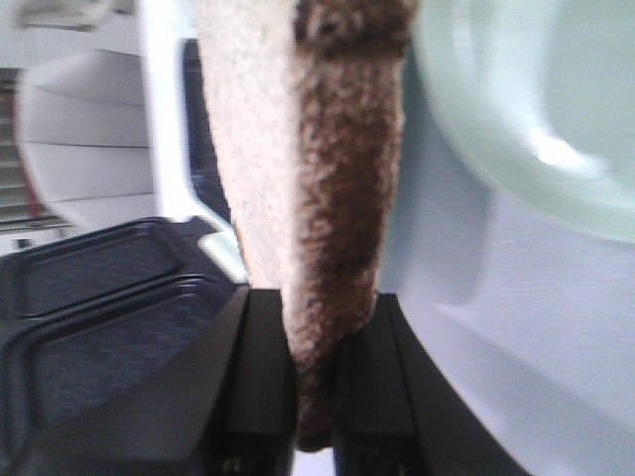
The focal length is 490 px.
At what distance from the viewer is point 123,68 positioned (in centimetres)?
111.1

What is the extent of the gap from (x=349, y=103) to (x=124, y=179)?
4.279 feet

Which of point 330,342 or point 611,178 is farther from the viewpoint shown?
point 611,178

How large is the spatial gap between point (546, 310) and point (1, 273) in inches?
14.97

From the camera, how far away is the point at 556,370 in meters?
0.223

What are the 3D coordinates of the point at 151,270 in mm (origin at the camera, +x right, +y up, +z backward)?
(-126, -41, -367)

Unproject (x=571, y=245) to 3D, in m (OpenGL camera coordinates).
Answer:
(0.108, -0.013, -0.210)

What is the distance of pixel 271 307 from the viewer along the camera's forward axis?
4.07 inches

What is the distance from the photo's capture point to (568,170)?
0.202 metres

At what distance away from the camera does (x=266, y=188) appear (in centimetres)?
11.2

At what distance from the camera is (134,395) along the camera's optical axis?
0.073m

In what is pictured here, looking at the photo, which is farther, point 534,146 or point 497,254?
point 497,254

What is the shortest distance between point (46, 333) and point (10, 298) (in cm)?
5.4

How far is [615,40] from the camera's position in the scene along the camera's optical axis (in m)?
0.181

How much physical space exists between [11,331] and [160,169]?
46.9 centimetres

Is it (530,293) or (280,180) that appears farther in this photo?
(530,293)

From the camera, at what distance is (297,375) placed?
0.091 m

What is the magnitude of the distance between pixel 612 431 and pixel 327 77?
0.215m

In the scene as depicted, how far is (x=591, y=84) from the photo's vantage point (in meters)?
0.190

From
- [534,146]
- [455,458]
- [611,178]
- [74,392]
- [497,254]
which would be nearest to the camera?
[455,458]

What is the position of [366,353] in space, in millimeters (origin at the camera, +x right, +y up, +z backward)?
(9, -25, -89)

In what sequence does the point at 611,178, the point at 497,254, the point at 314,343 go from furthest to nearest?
the point at 497,254 > the point at 611,178 > the point at 314,343

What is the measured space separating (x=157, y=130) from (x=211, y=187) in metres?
0.368
